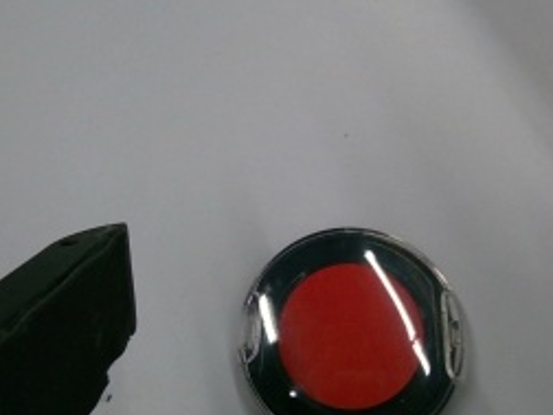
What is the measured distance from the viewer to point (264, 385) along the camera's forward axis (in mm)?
131

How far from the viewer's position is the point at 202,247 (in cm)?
15.9

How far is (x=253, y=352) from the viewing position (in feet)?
0.44

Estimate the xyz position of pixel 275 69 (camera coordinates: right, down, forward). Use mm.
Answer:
(0, -55, 191)

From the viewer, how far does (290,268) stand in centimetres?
14.3

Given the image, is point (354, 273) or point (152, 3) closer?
point (354, 273)

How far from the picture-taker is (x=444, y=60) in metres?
0.18

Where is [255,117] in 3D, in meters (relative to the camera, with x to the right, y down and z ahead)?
(-0.007, -0.034, 0.181)

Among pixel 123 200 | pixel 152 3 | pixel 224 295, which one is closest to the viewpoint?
pixel 224 295

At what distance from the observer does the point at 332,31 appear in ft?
0.65

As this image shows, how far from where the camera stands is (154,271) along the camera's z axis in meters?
0.16

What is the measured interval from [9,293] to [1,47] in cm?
18.8

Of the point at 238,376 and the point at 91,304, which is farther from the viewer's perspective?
the point at 238,376

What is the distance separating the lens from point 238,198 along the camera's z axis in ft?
0.54

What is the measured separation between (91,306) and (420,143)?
12.5 centimetres

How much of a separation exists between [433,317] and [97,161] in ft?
0.42

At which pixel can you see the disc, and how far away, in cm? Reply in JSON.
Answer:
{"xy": [350, 339], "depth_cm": 13.2}

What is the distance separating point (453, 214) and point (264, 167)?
66 millimetres
